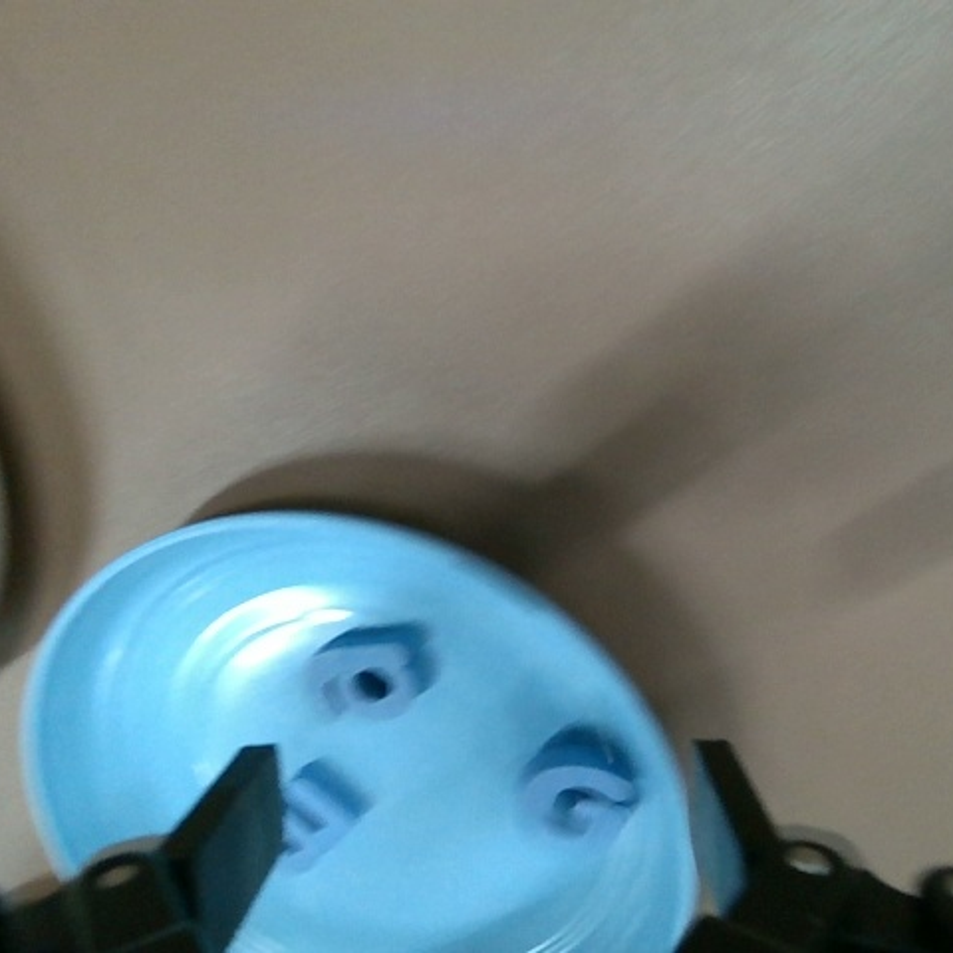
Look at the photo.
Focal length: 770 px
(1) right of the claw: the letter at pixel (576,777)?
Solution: Yep
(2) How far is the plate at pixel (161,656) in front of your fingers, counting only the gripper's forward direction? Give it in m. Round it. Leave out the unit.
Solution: 0.05
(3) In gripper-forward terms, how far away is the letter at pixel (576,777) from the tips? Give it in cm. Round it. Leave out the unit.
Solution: 3
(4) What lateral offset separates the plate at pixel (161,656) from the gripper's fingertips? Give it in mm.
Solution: left by 94
